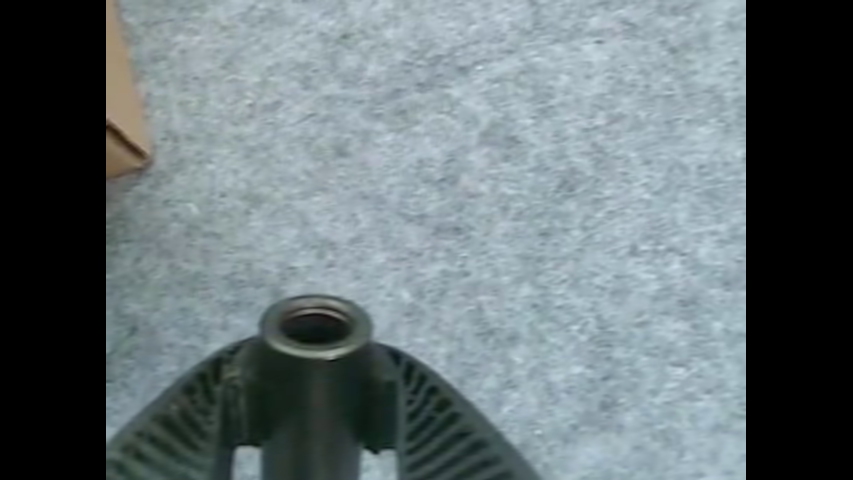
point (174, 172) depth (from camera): 17.7 centimetres
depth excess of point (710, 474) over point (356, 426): 3.5 centimetres
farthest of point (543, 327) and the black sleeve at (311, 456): point (543, 327)
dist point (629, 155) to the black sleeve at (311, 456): 10.6 centimetres
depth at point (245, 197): 17.4 centimetres
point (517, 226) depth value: 16.7 centimetres
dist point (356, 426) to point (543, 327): 6.1 centimetres
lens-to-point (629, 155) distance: 17.0 centimetres
